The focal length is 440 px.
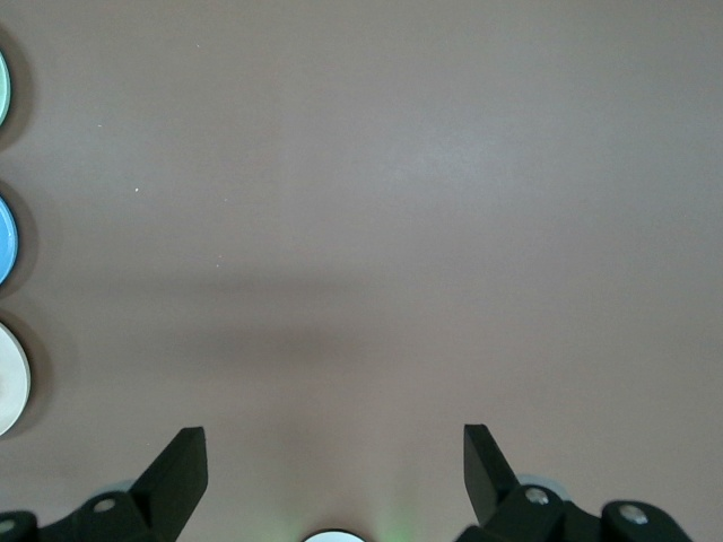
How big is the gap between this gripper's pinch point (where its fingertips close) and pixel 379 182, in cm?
50.1

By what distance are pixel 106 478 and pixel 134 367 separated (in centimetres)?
20.3

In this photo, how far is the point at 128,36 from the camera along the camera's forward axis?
0.605 meters

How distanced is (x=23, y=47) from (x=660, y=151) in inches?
35.75

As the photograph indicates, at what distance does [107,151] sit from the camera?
0.630m

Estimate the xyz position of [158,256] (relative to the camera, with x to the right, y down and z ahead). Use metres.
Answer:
(-0.308, -0.024, 0.652)

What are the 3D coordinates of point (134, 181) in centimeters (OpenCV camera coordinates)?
(-33.6, -13.4, 63.6)

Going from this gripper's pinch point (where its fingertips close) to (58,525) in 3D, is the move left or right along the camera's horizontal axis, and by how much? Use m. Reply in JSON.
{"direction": "left", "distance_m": 0.063}

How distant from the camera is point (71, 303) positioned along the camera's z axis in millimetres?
667

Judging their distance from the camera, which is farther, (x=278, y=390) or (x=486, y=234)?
(x=278, y=390)

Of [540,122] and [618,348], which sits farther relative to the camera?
[618,348]

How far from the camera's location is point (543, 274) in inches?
25.26

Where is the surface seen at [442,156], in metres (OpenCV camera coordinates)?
(0.110, -0.165, 0.619)

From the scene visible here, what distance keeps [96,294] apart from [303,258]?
1.066 feet

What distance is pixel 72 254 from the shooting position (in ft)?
2.150

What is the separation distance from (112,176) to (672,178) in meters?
0.808

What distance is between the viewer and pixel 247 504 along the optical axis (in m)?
0.713

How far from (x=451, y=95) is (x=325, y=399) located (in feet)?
1.592

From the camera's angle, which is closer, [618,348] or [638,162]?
[638,162]

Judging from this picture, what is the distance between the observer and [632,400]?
66.8 cm

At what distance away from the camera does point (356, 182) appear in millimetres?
628

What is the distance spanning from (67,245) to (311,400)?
1.437 feet

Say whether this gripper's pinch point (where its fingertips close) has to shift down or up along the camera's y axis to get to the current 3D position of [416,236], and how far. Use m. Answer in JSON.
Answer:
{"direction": "up", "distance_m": 0.112}

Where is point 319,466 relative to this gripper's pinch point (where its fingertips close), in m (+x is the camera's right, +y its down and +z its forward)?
(-0.062, 0.252, 0.535)

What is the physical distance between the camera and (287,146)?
2.041ft
